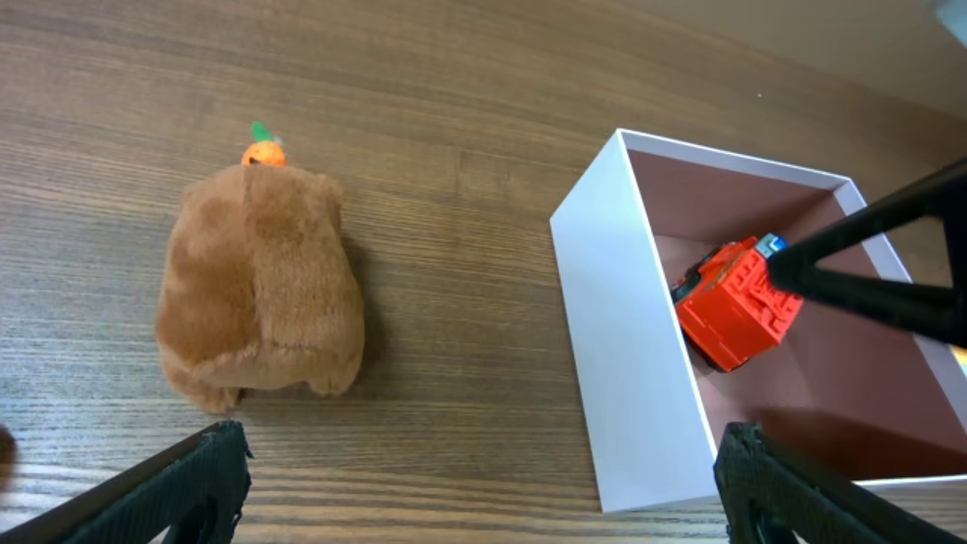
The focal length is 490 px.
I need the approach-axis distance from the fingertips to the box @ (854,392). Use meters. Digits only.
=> 0.17
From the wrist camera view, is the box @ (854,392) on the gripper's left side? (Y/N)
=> N.
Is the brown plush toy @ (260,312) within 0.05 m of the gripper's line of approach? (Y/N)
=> N.
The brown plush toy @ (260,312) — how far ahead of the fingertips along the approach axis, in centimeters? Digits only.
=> 8
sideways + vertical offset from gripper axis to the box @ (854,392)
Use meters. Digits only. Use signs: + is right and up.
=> [0.24, -0.13]
